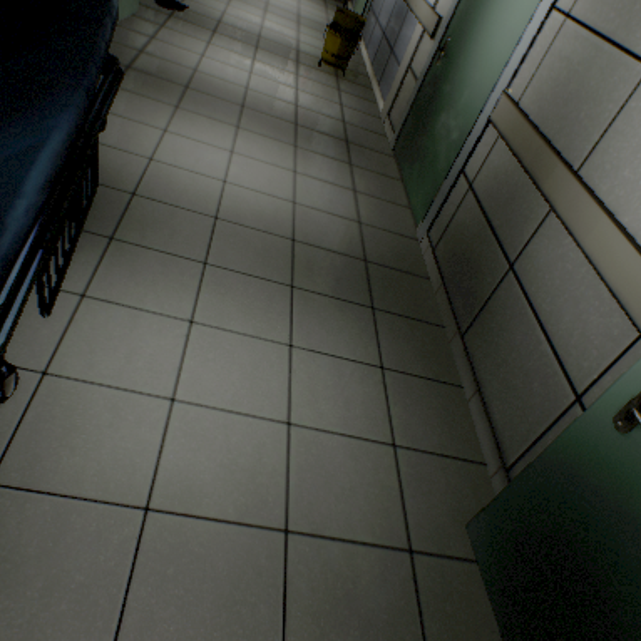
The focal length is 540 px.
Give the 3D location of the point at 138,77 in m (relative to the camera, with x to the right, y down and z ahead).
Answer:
(-1.53, -2.02, 4.55)

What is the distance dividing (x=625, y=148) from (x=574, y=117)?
0.46 meters

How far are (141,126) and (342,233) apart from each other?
166 centimetres

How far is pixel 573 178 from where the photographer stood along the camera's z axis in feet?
7.96

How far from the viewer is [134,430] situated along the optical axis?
6.60 feet

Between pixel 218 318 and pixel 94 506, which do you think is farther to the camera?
pixel 218 318

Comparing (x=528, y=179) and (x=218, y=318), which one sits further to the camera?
(x=528, y=179)

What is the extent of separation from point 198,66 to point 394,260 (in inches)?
121

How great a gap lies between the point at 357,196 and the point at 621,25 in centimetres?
212

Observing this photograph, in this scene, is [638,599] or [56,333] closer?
[638,599]

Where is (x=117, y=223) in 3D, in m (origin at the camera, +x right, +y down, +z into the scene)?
(-1.12, -0.53, 2.95)

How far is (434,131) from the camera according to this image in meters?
4.36

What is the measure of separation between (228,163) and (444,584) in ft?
10.2

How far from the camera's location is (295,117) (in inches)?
201

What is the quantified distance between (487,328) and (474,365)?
0.21 m

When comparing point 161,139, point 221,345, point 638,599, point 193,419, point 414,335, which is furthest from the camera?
point 161,139

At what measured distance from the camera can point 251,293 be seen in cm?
289

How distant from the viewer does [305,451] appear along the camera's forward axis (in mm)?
2220

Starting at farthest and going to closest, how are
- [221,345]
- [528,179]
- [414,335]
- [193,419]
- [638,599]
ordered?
[414,335] → [528,179] → [221,345] → [193,419] → [638,599]

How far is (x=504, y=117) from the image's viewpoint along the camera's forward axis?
3191mm

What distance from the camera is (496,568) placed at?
6.41 ft

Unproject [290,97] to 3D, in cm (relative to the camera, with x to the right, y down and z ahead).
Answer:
(-31, -223, 548)

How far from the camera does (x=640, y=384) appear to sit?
5.11 ft
